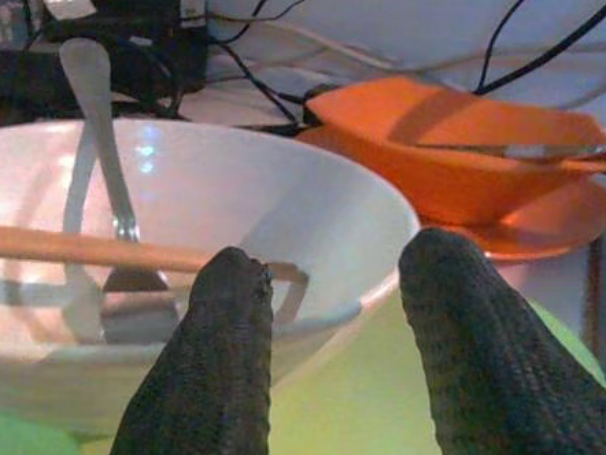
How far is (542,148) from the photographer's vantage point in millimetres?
322

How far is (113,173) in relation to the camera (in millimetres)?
206

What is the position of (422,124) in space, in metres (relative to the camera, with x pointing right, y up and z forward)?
(0.089, 0.076, 0.409)

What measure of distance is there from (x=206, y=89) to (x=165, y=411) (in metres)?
0.571

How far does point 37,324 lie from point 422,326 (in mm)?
141

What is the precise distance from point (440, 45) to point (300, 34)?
5.67 inches

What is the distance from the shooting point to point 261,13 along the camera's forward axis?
58.0 cm

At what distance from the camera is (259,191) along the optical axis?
221 millimetres

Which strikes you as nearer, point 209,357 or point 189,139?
point 209,357

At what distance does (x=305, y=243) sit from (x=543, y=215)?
0.208m

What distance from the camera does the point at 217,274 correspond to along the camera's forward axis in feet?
0.299

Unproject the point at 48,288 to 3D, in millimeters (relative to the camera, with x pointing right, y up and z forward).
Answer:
(-88, -21, 188)

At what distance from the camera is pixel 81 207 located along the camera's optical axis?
20.9 centimetres

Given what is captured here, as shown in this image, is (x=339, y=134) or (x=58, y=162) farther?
(x=339, y=134)

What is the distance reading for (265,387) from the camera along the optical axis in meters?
0.072

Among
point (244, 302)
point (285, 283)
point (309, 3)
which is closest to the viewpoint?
point (244, 302)

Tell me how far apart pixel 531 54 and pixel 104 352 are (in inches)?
18.16

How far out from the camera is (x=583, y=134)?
0.364 meters

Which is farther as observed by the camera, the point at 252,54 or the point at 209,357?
the point at 252,54

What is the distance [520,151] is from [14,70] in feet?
1.086

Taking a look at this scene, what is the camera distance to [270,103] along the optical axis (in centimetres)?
57.1

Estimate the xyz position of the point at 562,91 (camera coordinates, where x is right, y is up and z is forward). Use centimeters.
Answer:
(21.9, 11.5, 46.6)

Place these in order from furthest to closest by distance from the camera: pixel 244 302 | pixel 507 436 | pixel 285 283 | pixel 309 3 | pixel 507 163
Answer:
pixel 309 3 > pixel 507 163 > pixel 285 283 > pixel 244 302 > pixel 507 436
